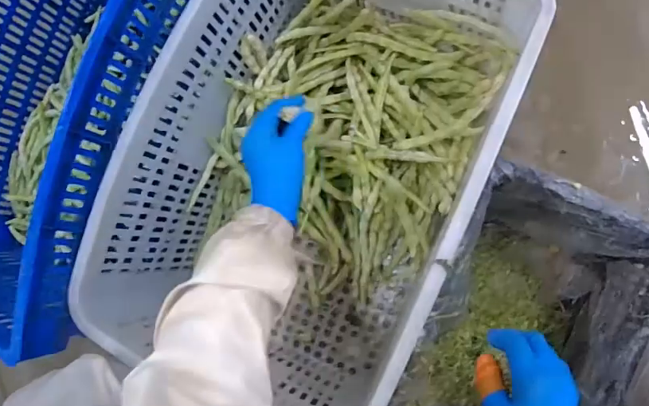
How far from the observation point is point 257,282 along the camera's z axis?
1.374 feet

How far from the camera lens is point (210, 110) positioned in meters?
0.663

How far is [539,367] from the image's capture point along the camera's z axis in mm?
350

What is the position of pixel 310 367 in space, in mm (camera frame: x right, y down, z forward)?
(-27, 244, 710)

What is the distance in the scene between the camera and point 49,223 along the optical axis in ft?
1.540

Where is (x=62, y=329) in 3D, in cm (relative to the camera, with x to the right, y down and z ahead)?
(-32.0, 14.2, 50.9)

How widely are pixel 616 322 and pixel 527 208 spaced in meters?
0.190

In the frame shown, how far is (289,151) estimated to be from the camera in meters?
0.482

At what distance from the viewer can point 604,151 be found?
0.687 metres

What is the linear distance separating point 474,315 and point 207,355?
17.17 inches

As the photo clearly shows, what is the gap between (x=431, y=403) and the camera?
2.196ft

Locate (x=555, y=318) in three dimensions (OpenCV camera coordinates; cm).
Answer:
(34.1, 17.6, 66.0)

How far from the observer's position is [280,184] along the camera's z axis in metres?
0.464

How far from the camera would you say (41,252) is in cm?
46.3
